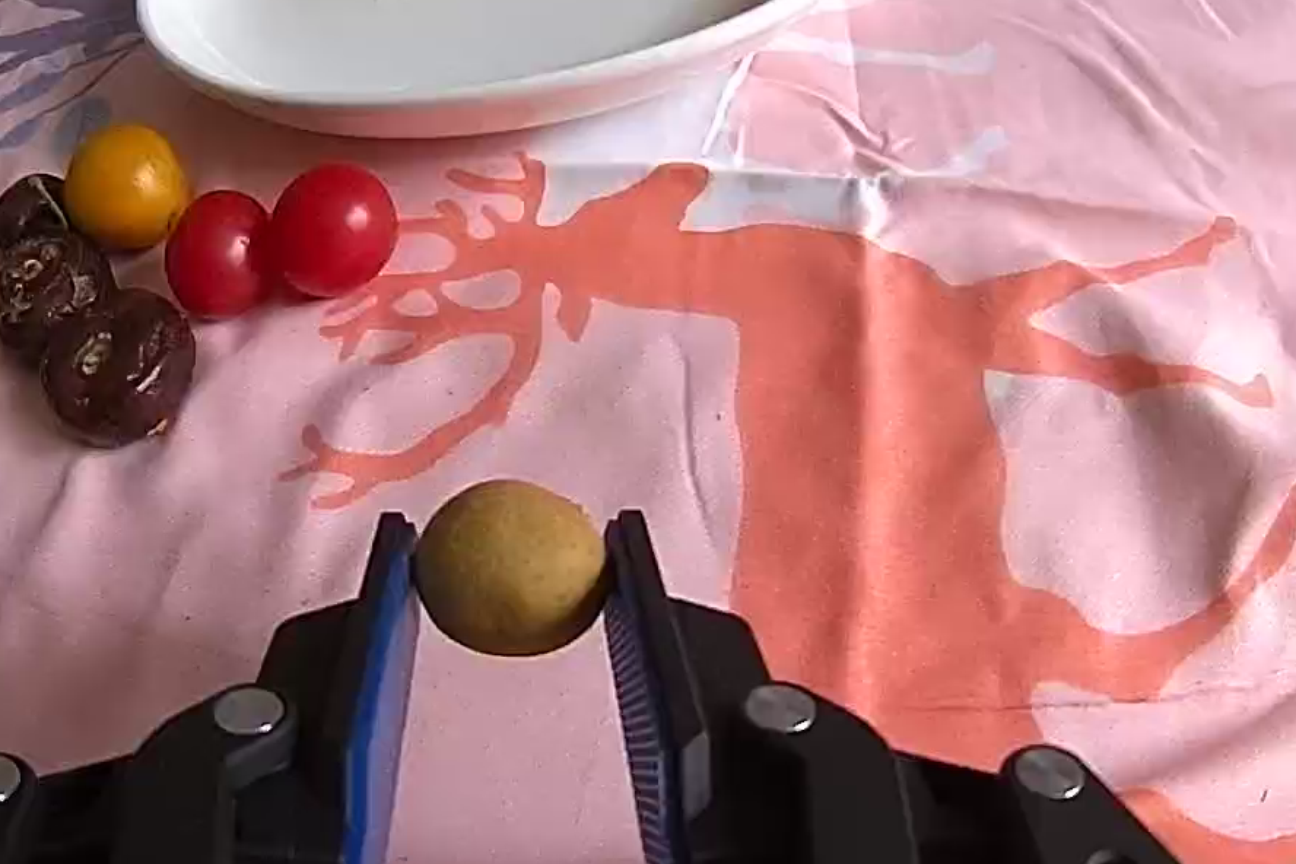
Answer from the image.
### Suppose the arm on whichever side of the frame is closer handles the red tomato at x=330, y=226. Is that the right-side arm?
no

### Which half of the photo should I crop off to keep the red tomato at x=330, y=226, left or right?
right

